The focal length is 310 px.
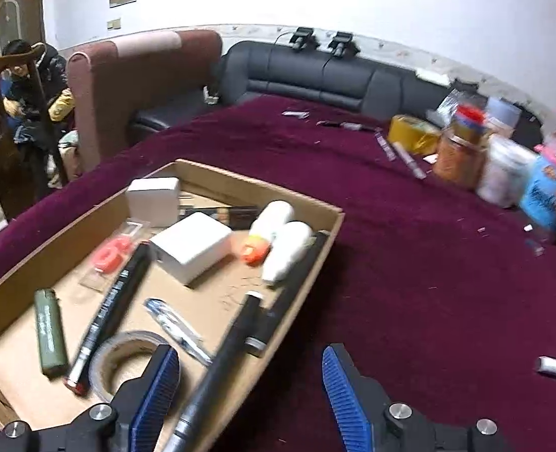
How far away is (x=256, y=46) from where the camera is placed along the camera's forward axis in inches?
60.01

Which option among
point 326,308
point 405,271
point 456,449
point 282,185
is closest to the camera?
point 456,449

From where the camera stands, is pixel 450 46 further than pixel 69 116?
No

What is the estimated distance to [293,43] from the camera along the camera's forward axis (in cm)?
148.1

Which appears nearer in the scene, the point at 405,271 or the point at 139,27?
the point at 405,271

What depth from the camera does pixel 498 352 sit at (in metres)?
0.214

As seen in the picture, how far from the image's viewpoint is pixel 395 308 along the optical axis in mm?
247

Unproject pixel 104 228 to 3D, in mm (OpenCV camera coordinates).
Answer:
(-167, -2, 270)

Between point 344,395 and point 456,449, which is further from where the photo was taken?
point 344,395

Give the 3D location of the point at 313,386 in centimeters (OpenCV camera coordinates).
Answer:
(2.5, 10.3, 18.4)

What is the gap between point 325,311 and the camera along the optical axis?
23.6cm

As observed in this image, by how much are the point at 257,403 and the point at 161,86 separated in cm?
157.5

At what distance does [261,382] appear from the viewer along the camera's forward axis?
18.2cm

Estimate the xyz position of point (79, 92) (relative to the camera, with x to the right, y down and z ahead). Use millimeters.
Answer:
(-826, -617, 1060)

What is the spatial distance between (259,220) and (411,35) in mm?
1621

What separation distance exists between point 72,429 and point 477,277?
36.4 centimetres

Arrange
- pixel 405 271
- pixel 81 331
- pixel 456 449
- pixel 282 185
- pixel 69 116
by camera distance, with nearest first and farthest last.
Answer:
pixel 456 449, pixel 81 331, pixel 405 271, pixel 282 185, pixel 69 116

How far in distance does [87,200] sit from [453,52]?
5.707 ft

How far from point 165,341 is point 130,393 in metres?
0.106

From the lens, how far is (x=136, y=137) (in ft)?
4.329

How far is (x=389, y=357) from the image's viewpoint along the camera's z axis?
206mm

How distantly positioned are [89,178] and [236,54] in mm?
1471

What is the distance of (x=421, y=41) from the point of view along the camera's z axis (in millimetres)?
1309
